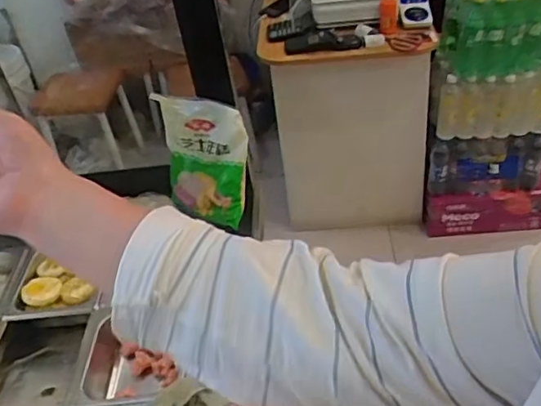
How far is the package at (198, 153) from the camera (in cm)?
101.4
